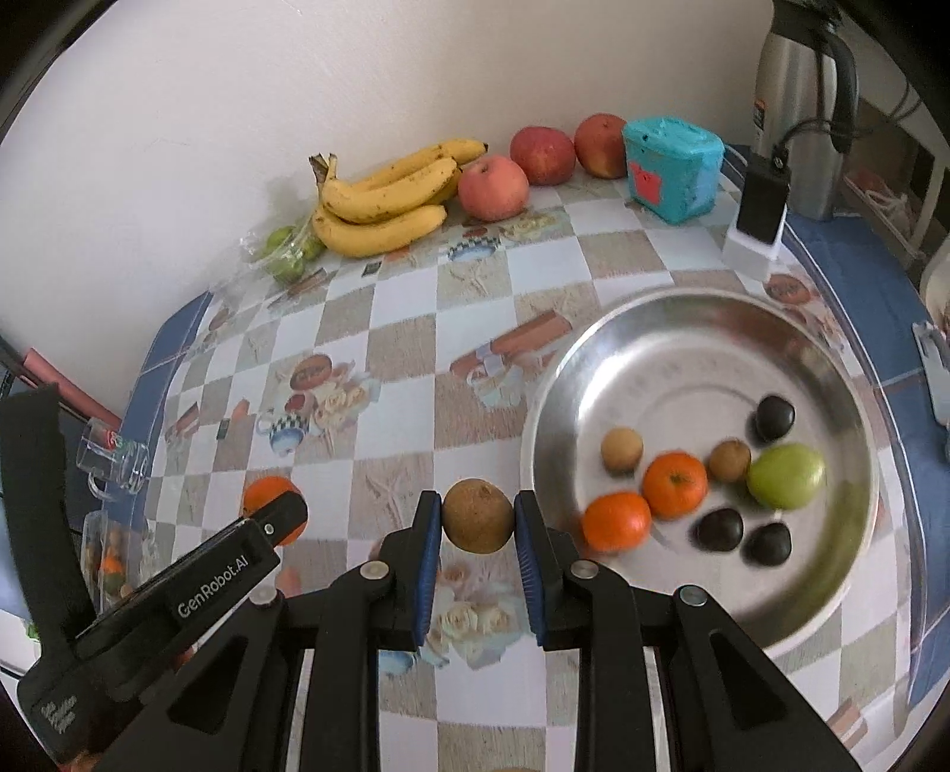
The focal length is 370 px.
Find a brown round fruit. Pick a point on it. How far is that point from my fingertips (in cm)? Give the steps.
Where the fingertips would meet: pixel (476, 508), depth ≈ 12.9 cm
Brown round fruit: pixel (478, 514), depth ≈ 11.5 cm
Forward = object depth - fingertip depth = 11.5 - 12.9 = -1.4 cm
Right of the fingertips ≈ 0.1 cm
Down from the fingertips ≈ -0.2 cm
Total distance = √(forward² + right² + down²) = √((-1.4)² + 0.1² + (-0.2)²) = 1.4 cm
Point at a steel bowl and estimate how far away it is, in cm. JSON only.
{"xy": [701, 321], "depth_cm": 21.4}
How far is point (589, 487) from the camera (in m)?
0.206
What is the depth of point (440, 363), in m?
0.281
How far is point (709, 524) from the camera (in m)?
0.158
